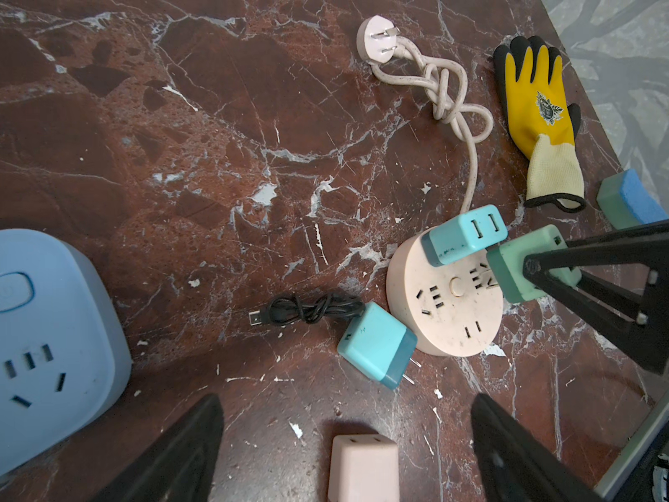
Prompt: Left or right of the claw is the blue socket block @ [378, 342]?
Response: right

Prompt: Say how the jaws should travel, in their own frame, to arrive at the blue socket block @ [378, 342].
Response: Right: 2.2 centimetres, down: 5.4 centimetres and forward: 8.5 centimetres.

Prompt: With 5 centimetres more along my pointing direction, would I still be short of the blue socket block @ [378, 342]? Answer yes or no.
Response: Yes.

